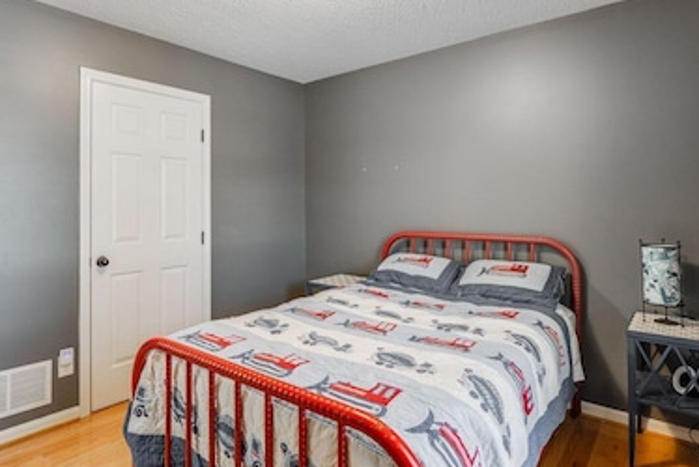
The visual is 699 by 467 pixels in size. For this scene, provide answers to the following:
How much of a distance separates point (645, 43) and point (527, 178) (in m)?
0.98

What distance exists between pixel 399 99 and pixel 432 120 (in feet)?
1.23

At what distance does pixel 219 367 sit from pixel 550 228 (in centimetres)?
227

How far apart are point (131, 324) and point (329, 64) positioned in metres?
2.54

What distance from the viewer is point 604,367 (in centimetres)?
274

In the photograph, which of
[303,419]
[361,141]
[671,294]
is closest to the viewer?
[303,419]

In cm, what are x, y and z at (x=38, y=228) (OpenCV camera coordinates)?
(-184, -4, 249)

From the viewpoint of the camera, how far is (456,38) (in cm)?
304

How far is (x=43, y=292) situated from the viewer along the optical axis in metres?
2.53

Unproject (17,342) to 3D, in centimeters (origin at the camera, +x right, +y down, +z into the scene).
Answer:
(-189, 61, 244)

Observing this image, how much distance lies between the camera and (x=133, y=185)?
2896 millimetres

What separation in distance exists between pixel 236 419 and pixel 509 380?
0.98 metres

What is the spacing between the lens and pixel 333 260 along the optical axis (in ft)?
13.2

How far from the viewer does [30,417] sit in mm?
2500

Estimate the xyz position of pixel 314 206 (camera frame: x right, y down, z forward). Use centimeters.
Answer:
(-34, -28, 414)

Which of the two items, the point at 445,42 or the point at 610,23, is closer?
the point at 610,23

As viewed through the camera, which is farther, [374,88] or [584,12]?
[374,88]

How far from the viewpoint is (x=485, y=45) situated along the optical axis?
9.95 ft

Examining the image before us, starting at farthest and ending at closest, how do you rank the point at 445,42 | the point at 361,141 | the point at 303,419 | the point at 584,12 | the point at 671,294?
the point at 361,141
the point at 445,42
the point at 584,12
the point at 671,294
the point at 303,419

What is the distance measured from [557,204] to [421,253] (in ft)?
3.43

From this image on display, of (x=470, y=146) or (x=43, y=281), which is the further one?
(x=470, y=146)

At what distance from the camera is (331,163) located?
3972 millimetres

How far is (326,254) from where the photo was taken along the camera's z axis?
4075 millimetres
